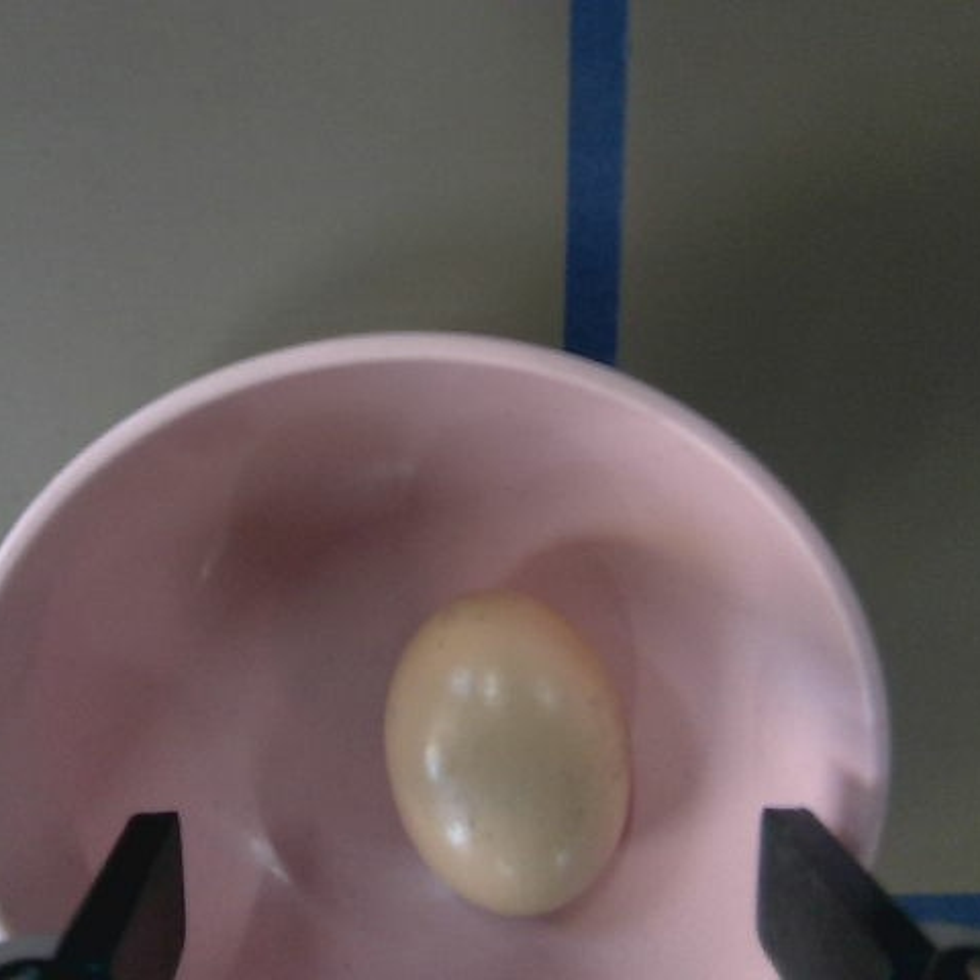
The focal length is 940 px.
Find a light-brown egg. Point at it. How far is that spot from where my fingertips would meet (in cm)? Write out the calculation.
Where the fingertips would meet: at (464, 832), depth ≈ 16.0 cm
Light-brown egg: at (511, 752), depth ≈ 15.8 cm
Ahead = object depth − fingertip depth = 15.8 − 16.0 = -0.2 cm
Right of the fingertips ≈ 0.8 cm
Down from the fingertips ≈ -1.4 cm
Straight-line distance = √(ahead² + right² + down²) = √((-0.2)² + 0.8² + (-1.4)²) = 1.6 cm
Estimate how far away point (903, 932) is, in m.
0.11
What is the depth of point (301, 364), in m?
0.12
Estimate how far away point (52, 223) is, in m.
0.17
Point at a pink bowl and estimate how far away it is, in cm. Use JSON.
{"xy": [143, 509], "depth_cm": 14.2}
